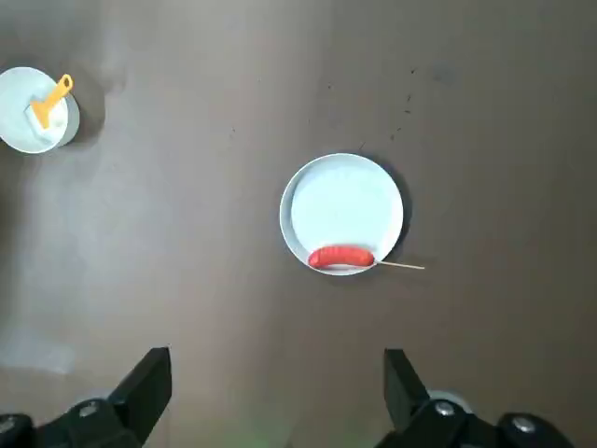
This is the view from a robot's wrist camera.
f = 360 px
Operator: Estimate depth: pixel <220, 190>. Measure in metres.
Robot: 0.562
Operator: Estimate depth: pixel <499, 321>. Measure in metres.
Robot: 0.569
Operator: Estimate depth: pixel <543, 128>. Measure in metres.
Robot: 0.518
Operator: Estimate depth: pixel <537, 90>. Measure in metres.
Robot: 0.510
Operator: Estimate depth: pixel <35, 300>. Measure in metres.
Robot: 0.612
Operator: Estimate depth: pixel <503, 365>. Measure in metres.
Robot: 0.580
